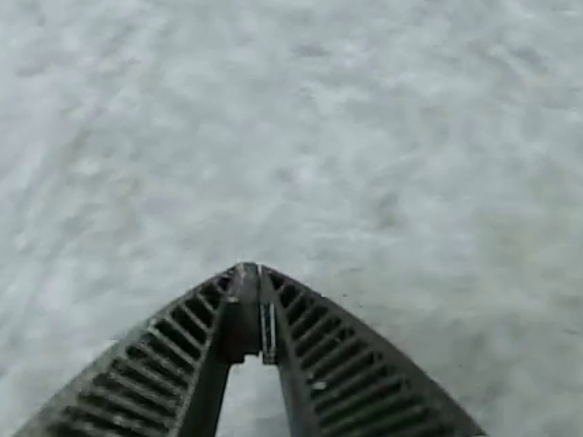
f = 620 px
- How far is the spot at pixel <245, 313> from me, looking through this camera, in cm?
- roughly 11.9 centimeters
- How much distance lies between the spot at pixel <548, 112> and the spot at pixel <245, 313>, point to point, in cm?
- roughly 12.5 centimeters
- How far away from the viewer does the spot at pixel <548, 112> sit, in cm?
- roughly 19.2 centimeters
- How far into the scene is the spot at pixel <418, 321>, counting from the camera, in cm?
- roughly 16.8 centimeters
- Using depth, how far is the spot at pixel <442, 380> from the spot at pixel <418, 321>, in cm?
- roughly 1.6 centimeters
